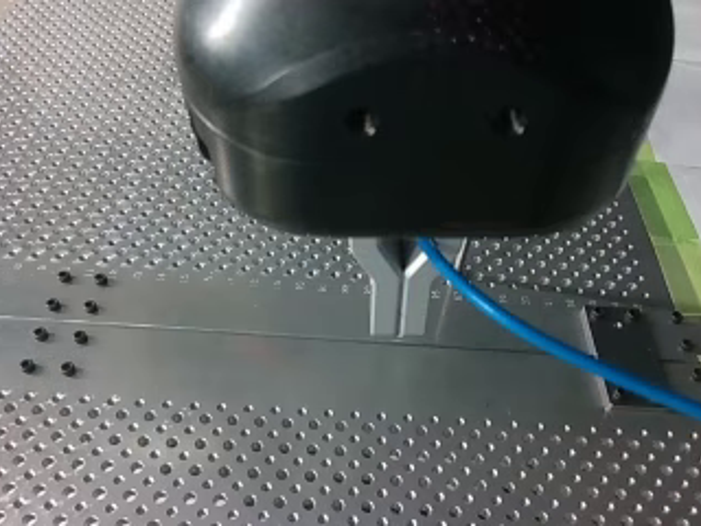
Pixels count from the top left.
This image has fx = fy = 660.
Q1. Give me the range from the camera to the surface at (496, 465). Report lengths in m. Roughly is fine. Digits only.
A1. 0.48

Q2. Give me the range from the camera to the surface at (485, 321). Report lengths in m. Roughly is fine. Digits only.
A2. 0.57

Q3. Give me the range from the camera to the surface at (281, 277). Report lengths in m. Roughly is fine. Digits only.
A3. 0.58

Q4. Give me the range from the camera to the surface at (14, 255). Report lengths in m. Roughly is fine. Digits only.
A4. 0.58

